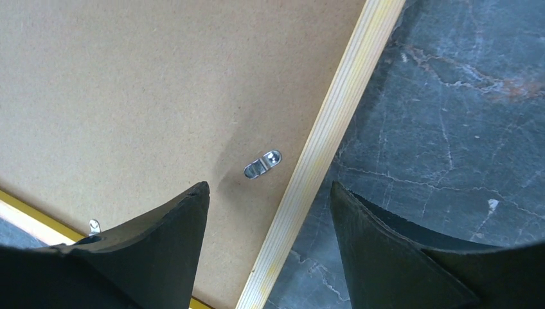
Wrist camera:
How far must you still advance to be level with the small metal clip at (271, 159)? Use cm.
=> 1.4 centimetres
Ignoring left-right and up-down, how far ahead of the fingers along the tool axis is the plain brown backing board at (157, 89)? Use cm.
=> 4.8 centimetres
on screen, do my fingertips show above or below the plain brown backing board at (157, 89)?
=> below
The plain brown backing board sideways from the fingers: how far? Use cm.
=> left by 6.4 centimetres
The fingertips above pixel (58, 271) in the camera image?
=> yes
